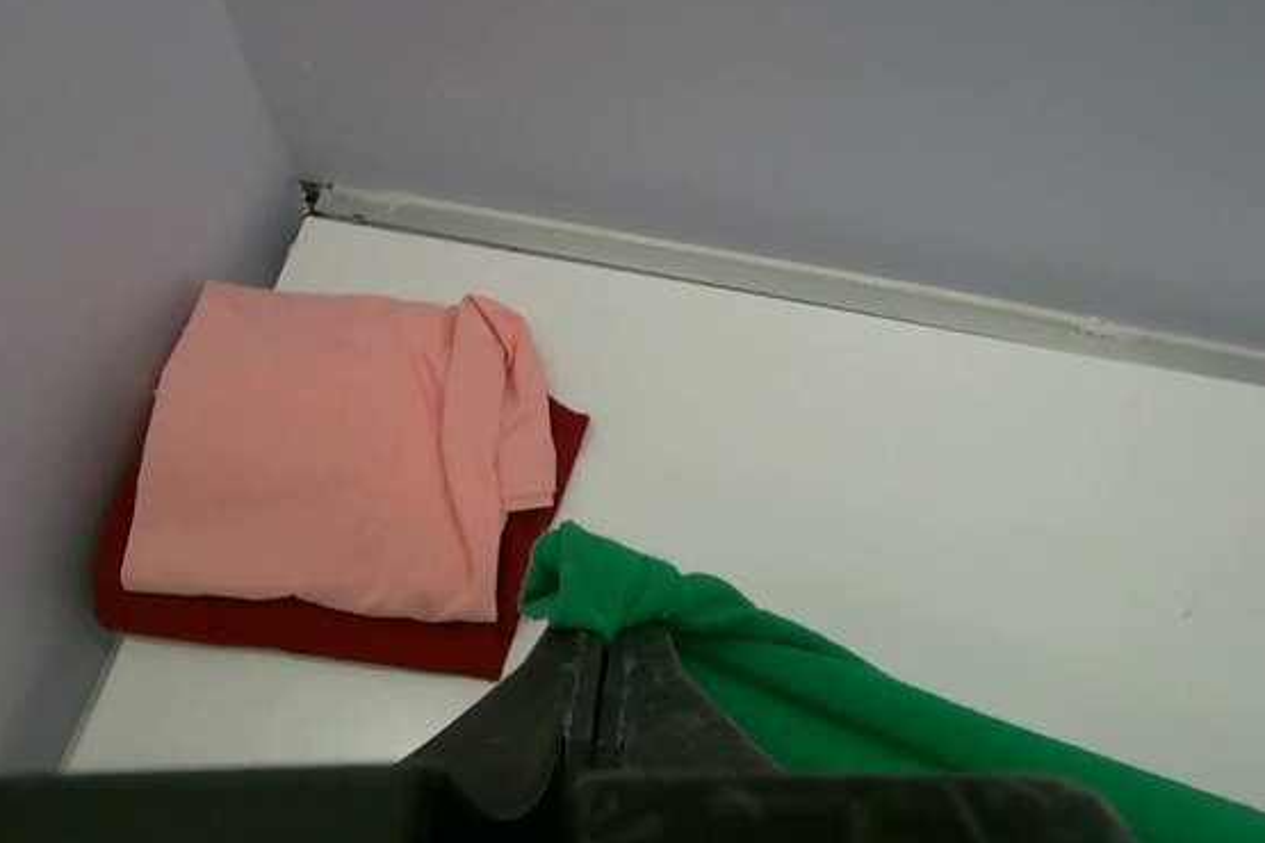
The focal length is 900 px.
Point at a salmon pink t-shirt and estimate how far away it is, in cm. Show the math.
Position in the image: (338, 443)
Endpoints: (150, 428), (556, 471)
Size in pixels = sqrt((556 - 150)^2 + (471 - 428)^2) = 408 px
True size: about 23.2 cm
Distance from the camera = focal length * true size / size in pixels = 900 * 23.2 / 408 = 51.2 cm
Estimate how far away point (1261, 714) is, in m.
0.54
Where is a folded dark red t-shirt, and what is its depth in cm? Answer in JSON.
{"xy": [304, 629], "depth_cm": 50.3}
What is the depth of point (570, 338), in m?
0.63
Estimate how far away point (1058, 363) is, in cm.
64.5
